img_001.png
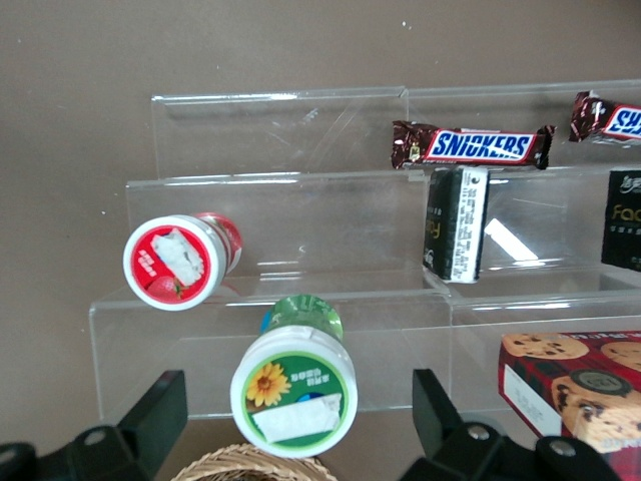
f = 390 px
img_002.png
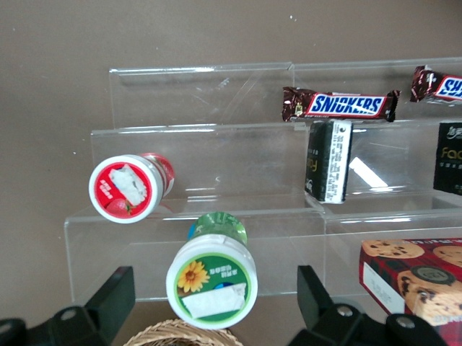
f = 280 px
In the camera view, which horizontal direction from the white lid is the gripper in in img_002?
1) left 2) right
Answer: 2
